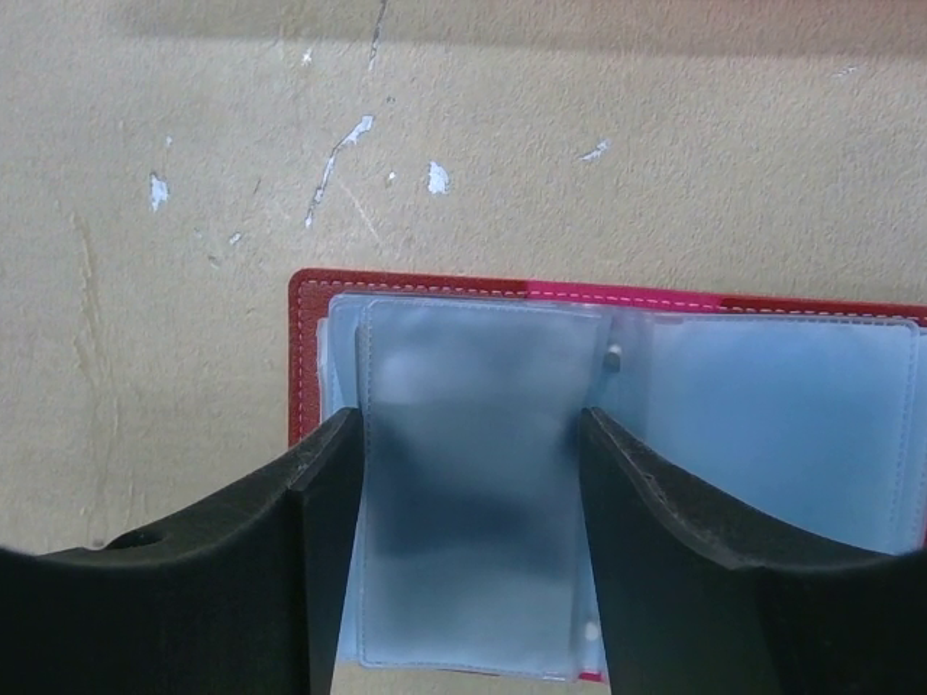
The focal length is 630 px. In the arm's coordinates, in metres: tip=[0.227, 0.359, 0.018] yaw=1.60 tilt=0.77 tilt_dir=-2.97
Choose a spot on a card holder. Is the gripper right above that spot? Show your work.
Card holder: at (778, 422)
Spot straight below the gripper: (476, 415)
Error right in the picture ≈ 0.072 m
Error up in the picture ≈ 0.001 m
Picture right, in the arm's axes = (cos(yaw), sin(yaw)) = (cos(1.60), sin(1.60)) = (-0.029, 1.000)
Picture up, in the arm's axes = (-sin(yaw), cos(yaw)) = (-1.000, -0.029)
Move = error right × picture right + error up × picture up = 0.072 × (-0.029, 1.000) + 0.001 × (-1.000, -0.029) = (-0.003, 0.072) m
Target = tip + move = (0.227, 0.359) + (-0.003, 0.072) = (0.224, 0.431) m
Distance to move = √((-0.003)² + 0.072²) = 0.072 m
Lined up (within 0.02 m)? 0.072 ≥ 0.02, so no
